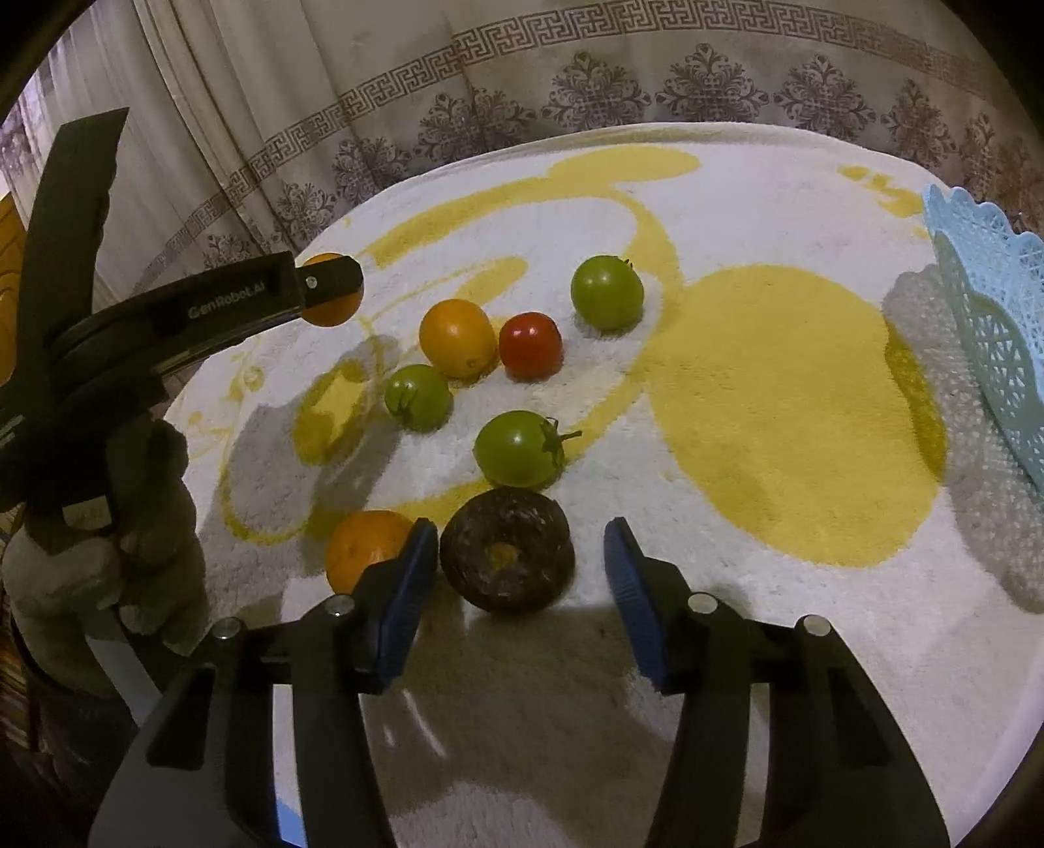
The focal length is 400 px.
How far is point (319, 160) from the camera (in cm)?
45.4
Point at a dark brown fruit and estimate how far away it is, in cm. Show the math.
Position in the image: (506, 552)
Opposite edges: (440, 549), (573, 549)
Size in pixels = 573 - 440 = 133 px
True size: about 4.0 cm
Depth = focal length * true size / size in pixels = 400 * 4.0 / 133 = 12.0 cm
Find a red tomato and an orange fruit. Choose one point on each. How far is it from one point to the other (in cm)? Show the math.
Red tomato: at (530, 340), depth: about 16.7 cm
Orange fruit: at (458, 340), depth: about 17.6 cm
Difference across the image: about 3.2 cm
Depth difference = 17.6 - 16.7 = 0.9 cm
Distance = sqrt(difference across the image^2 + depth difference^2) = sqrt(3.2^2 + 0.9^2) = 3.3 cm
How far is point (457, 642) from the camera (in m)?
0.118
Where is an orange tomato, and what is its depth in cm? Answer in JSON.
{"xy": [371, 537], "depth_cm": 11.9}
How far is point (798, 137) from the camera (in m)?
0.241
